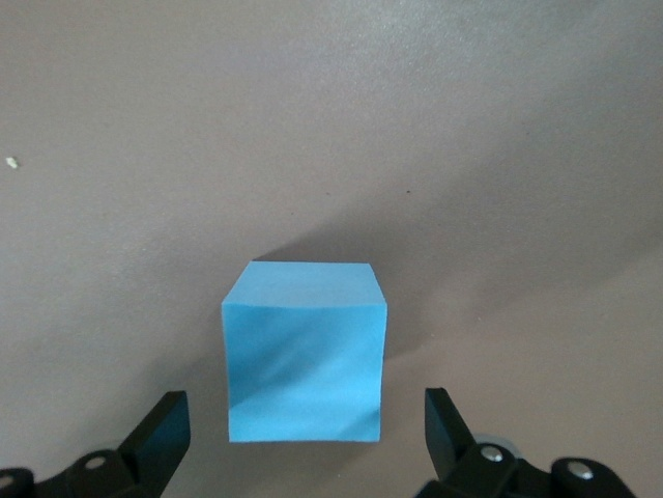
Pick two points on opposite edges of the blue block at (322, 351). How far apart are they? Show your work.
Actual size ≈ 5.3 cm
Endpoints: (226, 351), (382, 351)
Apparent size = 382 - 226 = 156 px
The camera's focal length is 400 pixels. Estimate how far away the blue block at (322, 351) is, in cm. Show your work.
Depth = focal length · actual size / apparent size = 400 · 5.3 / 156 = 13.6 cm
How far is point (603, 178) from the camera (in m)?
0.197
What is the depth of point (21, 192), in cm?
19.5
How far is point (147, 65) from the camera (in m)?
0.183
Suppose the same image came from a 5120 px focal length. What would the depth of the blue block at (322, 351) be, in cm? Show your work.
Depth = focal length · actual size / apparent size = 5120 · 5.3 / 156 = 173.9 cm
